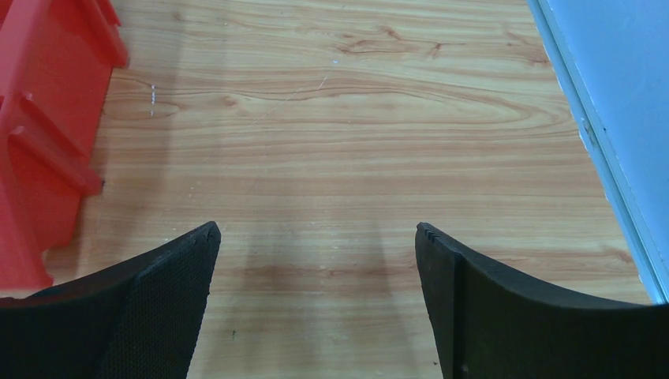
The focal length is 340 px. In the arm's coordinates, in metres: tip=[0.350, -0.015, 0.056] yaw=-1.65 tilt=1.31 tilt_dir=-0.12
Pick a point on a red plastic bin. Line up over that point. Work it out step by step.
Red plastic bin: at (61, 45)
Going straight down, the gripper lands at: (308, 257)
Gap right in the picture ≈ -0.123 m
Gap up in the picture ≈ 0.079 m
Picture right, in the arm's axes = (cos(yaw), sin(yaw)) = (cos(-1.65), sin(-1.65)) = (-0.079, -0.997)
Picture up, in the arm's axes = (-sin(yaw), cos(yaw)) = (0.997, -0.079)
Move = gap right * picture right + gap up * picture up = -0.123 * (-0.079, -0.997) + 0.079 * (0.997, -0.079) = (0.088, 0.116) m
Target = tip + move = (0.350, -0.015) + (0.088, 0.116) = (0.438, 0.101) m
Distance to move = sqrt(0.088^2 + 0.116^2) = 0.146 m
Lined up already (within 0.02 m)? 0.146 >= 0.02, so no
